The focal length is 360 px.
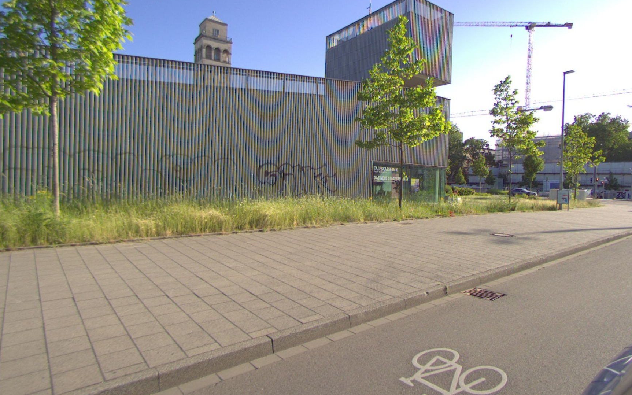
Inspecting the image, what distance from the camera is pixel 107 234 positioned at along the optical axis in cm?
748

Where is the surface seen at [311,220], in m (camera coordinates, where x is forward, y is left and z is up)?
(10.95, 0.13, -0.66)

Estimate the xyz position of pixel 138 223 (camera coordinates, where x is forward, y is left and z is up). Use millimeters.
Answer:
(8190, 3941, -551)

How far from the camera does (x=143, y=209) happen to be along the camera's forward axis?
9.37 meters

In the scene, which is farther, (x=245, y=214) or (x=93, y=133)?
(x=93, y=133)

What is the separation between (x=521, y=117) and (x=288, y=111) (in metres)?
14.2

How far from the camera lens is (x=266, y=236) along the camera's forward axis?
855cm

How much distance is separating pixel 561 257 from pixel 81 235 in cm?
1024

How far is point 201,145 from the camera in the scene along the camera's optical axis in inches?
639

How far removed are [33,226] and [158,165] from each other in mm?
8693

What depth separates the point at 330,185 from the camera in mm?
20392

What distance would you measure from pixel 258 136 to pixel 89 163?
7.08 metres

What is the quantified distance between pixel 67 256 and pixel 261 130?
12490 mm

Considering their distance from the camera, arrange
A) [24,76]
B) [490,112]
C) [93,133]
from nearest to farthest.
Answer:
1. [24,76]
2. [93,133]
3. [490,112]

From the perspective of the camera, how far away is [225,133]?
16.8 metres

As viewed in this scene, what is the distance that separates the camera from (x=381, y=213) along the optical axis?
12.8 meters

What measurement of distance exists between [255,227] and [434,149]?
18994 millimetres

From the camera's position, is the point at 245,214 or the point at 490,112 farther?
the point at 490,112

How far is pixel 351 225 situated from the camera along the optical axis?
1098 centimetres

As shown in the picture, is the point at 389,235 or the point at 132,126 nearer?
the point at 389,235

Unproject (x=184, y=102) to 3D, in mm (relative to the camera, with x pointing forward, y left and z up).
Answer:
(15745, 5680, 3945)

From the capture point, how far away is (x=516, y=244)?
29.2 feet

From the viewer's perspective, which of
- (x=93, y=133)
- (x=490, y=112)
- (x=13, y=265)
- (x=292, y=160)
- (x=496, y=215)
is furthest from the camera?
(x=490, y=112)
